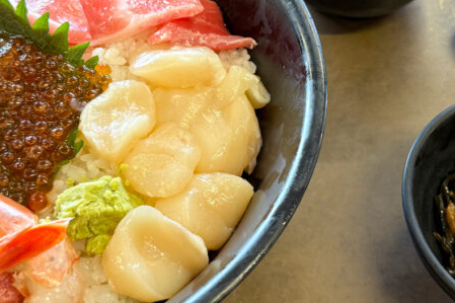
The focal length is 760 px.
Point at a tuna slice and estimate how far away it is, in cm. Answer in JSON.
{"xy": [110, 6], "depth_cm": 29.5}
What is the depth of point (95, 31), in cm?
29.5
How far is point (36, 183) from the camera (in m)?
0.262
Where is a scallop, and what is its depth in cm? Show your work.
Pixel: (151, 255)
Opposite edges: (102, 257), (207, 252)
Size in pixels = sqrt((207 - 102)^2 + (257 - 252)^2) = 105 px
Real size ≈ 3.3 cm
Depth = focal length * real size / size in pixels = 760 * 3.3 / 105 = 23.9 cm
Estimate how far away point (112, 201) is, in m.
0.252
